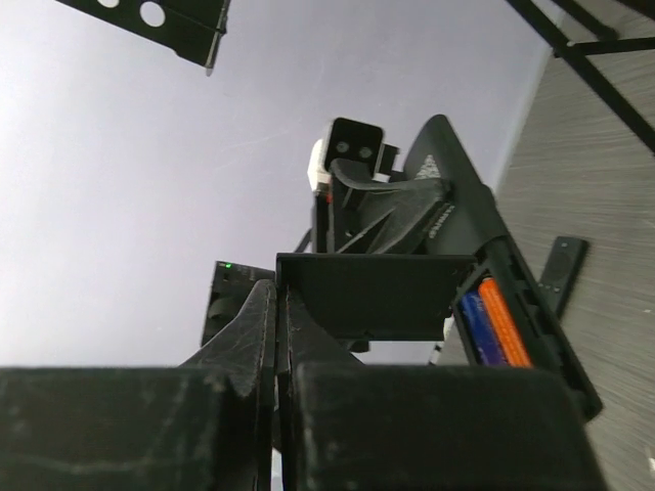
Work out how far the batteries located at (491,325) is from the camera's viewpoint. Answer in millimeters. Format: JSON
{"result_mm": 146}
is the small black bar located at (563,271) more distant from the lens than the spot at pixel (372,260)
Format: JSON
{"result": true}
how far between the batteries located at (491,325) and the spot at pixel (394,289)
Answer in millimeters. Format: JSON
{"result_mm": 32}
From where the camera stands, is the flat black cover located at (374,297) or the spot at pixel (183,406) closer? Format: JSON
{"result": "spot at pixel (183,406)"}
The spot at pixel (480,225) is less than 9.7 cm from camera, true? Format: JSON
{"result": false}
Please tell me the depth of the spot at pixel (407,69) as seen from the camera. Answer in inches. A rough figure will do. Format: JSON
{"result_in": 27}
